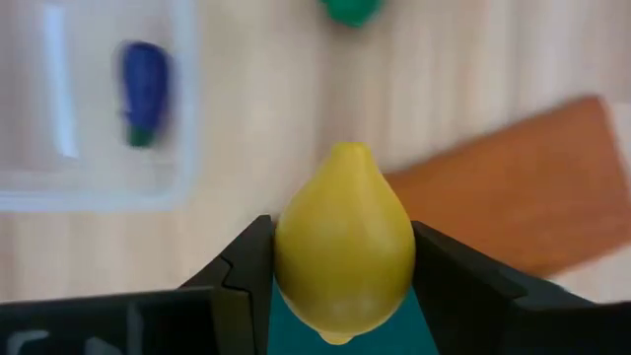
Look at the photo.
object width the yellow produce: 43 mm
